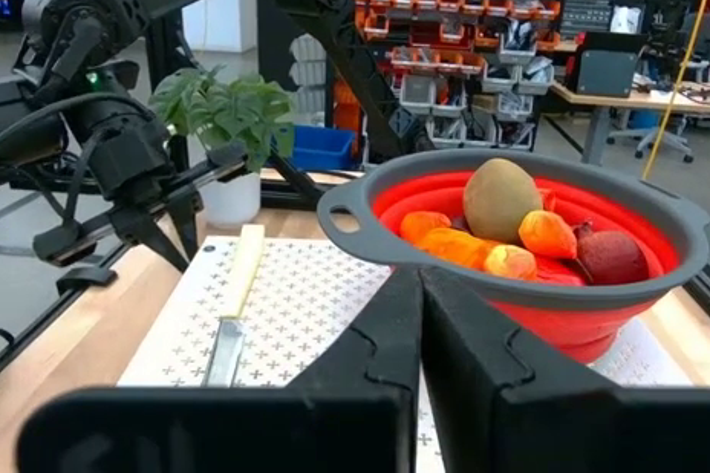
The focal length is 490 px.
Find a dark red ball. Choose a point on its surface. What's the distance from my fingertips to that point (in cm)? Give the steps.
Where the fingertips would meet: at (414, 284), depth ≈ 10.9 cm
Dark red ball: at (611, 253), depth ≈ 28.3 cm
Forward = object depth − fingertip depth = 28.3 − 10.9 = 17.4 cm
Right of the fingertips ≈ 13.1 cm
Down from the fingertips ≈ 1.2 cm
Straight-line distance = √(forward² + right² + down²) = √(17.4² + 13.1² + 1.2²) = 21.8 cm
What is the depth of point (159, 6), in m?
0.431
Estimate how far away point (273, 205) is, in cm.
78.7
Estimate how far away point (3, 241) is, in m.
2.303
